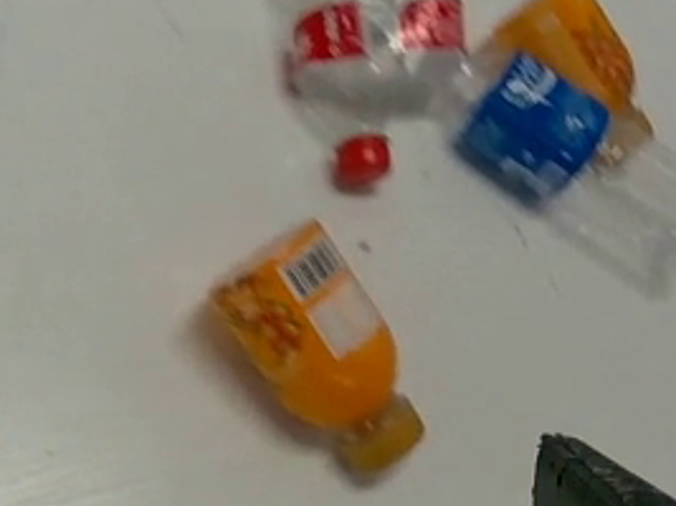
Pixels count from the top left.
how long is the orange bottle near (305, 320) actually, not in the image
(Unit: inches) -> roughly 4.7 inches
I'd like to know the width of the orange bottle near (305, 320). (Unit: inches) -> roughly 2.3 inches
